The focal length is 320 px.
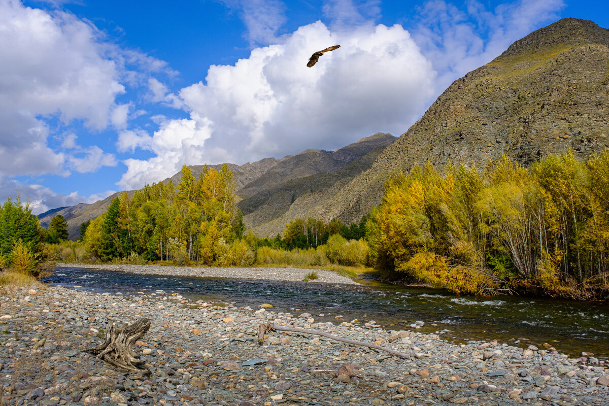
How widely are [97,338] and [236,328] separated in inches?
157

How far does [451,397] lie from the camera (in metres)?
5.92

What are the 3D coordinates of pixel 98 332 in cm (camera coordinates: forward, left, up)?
(862, 554, -347)

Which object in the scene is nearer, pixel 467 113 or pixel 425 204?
pixel 425 204

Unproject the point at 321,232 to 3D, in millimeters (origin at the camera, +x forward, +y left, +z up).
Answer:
(72062, -3825, -6565)

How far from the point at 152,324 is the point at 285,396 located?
681 centimetres

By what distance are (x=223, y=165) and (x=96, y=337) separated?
3831cm

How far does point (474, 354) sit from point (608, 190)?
14895 mm

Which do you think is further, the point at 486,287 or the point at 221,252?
the point at 221,252

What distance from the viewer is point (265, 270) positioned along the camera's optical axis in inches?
1494

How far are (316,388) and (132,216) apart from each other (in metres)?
49.1

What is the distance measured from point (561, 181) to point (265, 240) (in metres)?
63.3

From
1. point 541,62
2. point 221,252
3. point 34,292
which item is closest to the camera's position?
point 34,292

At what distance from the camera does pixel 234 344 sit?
9.10 metres

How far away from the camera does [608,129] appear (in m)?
38.9

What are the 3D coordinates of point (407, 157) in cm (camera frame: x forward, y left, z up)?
(7394, -2384, 1060)

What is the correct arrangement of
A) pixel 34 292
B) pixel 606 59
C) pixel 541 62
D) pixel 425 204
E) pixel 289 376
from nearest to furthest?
pixel 289 376 → pixel 34 292 → pixel 425 204 → pixel 606 59 → pixel 541 62

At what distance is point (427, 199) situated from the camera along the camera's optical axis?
26719 millimetres

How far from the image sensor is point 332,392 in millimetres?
6172

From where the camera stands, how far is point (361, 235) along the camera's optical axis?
60.7 meters

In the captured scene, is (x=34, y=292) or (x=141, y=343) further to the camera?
(x=34, y=292)

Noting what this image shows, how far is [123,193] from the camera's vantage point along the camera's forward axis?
4884cm

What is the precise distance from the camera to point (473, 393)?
6113 mm
